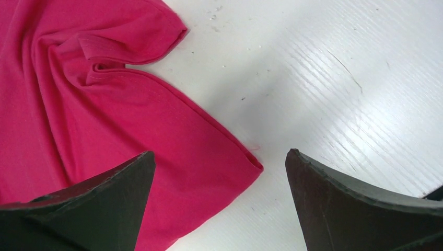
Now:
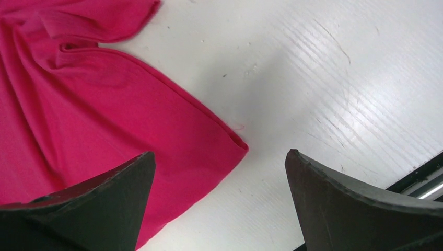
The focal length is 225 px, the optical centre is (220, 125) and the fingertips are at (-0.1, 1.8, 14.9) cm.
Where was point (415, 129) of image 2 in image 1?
[424, 157]
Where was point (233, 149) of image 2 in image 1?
[249, 168]
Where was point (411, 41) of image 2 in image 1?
[419, 74]
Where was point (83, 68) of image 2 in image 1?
[110, 86]
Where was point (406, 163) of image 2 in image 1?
[416, 189]
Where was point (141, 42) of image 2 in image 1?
[166, 64]
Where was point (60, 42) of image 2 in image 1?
[94, 63]
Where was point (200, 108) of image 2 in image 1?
[218, 128]
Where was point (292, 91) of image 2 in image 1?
[306, 116]
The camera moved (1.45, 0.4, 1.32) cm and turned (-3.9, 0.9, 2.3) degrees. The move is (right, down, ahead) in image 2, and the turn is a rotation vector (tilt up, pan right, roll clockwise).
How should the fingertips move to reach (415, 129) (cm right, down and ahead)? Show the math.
Same point in image 1: (424, 157)
Lens distortion: small
With the camera's turn undone = (424, 157) rotated by (3.9, -0.9, -2.3) degrees = (417, 133)
Disparity in y = 133 − 129 = 4 px, too small to triangulate
Estimated depth ≈ 18.9 cm
Right of the camera ≈ 16.7 cm
Down from the camera ≈ 0.4 cm
Offset = (right, down, depth) − fingertips = (16.7, 0.4, 18.9) − (-0.1, 1.8, 14.9) = (16.8, -1.4, 4.0) cm
Would closing now pinch that exact spot? no
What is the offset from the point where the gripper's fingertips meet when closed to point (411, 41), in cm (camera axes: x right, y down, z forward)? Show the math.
Same point in image 1: (419, 74)
Lens distortion: small
With the camera's turn undone = (419, 74) rotated by (3.9, -0.9, -2.3) degrees = (414, 50)
Disparity in y = 50 − 41 = 9 px, too small to triangulate
Estimated depth ≈ 17.5 cm
Right of the camera ≈ 15.1 cm
Down from the camera ≈ -6.6 cm
Offset = (right, down, depth) − fingertips = (15.1, -6.6, 17.5) − (-0.1, 1.8, 14.9) = (15.2, -8.4, 2.6) cm
Would closing now pinch that exact spot? no
